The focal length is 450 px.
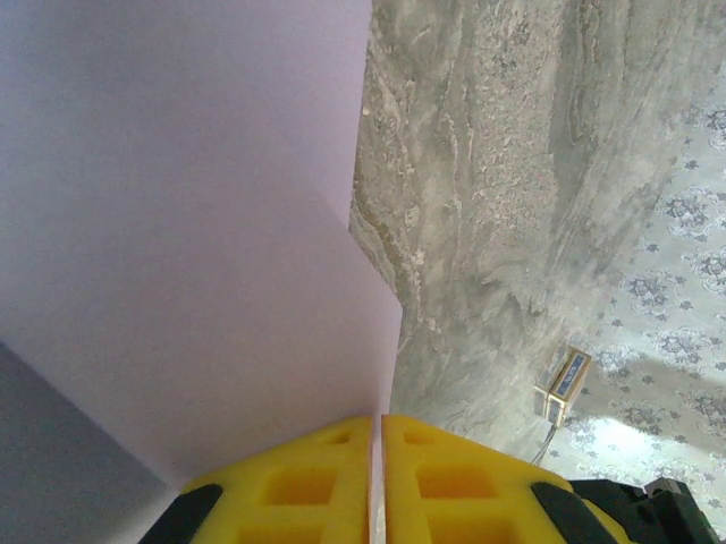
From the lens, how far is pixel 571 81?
0.16 metres

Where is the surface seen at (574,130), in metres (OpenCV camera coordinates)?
(0.085, -0.059, 0.183)

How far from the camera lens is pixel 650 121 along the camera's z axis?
30.3 cm

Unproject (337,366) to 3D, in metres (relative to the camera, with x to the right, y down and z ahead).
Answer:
(-0.006, 0.019, 0.089)

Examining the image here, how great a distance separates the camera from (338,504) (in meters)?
0.06

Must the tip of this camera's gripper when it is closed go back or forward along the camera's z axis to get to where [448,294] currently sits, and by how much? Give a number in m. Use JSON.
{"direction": "forward", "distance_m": 0.057}

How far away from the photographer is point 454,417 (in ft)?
0.70

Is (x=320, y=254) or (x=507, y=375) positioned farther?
(x=507, y=375)

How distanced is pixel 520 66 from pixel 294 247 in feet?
0.30

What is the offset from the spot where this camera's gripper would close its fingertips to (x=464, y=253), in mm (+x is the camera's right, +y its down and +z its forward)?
(30, -41, 52)

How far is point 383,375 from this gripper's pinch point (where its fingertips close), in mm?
15

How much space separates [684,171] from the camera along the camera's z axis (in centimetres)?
56.8

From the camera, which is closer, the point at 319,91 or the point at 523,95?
the point at 319,91

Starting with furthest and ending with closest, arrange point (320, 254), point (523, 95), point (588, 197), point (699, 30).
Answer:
1. point (699, 30)
2. point (588, 197)
3. point (523, 95)
4. point (320, 254)

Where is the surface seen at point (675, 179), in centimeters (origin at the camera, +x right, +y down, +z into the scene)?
(40.0, -12.2, 57.4)

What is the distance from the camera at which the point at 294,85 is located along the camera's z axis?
67mm

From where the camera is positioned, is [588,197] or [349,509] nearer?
[349,509]

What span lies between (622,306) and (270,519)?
67.2 centimetres

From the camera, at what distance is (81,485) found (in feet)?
0.21

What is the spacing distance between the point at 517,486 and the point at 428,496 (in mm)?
15

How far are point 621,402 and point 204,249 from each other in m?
0.71

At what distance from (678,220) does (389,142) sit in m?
0.63

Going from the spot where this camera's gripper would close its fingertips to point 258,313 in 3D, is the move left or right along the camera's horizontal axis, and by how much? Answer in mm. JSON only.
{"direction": "left", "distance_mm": 19}

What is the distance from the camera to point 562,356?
42.3cm

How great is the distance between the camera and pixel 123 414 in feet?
0.21

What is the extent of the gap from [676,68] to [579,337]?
0.858ft

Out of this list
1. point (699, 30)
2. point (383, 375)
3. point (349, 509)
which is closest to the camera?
point (349, 509)
